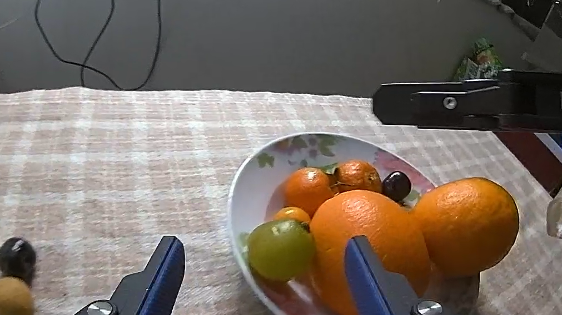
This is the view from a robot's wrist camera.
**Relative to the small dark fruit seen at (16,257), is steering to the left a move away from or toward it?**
Toward

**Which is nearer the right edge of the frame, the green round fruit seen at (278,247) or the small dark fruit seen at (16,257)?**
The green round fruit

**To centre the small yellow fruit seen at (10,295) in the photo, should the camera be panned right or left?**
Left

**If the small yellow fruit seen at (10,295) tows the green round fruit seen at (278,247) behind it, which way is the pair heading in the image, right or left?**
Left

